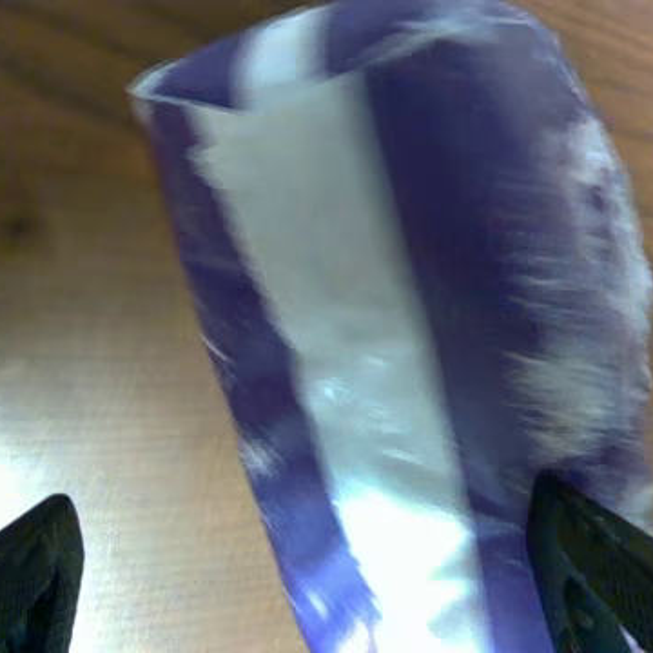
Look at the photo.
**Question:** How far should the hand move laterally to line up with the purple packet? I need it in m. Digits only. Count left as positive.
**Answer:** -0.016

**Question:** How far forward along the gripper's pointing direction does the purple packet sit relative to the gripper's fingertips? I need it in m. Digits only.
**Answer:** 0.016

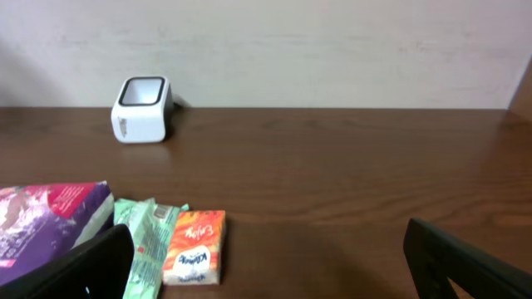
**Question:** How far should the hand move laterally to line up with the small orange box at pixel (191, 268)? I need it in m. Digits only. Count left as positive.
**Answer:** 0.065

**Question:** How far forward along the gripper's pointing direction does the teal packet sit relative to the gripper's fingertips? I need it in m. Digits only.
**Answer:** 0.153

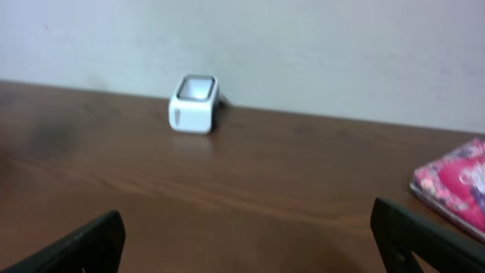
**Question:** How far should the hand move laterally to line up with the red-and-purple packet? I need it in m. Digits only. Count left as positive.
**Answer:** -0.263

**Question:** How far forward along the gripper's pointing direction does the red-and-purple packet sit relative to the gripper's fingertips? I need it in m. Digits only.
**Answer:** 0.187

